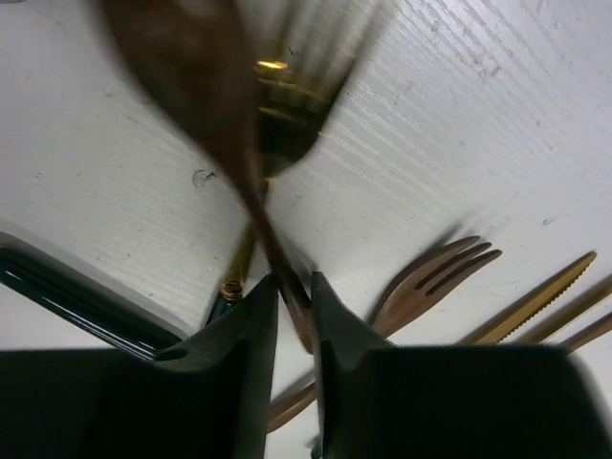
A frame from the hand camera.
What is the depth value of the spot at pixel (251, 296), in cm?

Estimated at 11 cm.

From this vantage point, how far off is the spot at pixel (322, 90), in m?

0.11 m or so.

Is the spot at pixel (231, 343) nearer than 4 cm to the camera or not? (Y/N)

N

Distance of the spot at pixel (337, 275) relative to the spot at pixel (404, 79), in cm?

Roughly 8 cm in a straight line.

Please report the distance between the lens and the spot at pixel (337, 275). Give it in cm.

Looks like 15 cm.

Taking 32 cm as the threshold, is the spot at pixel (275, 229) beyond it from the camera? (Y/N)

N

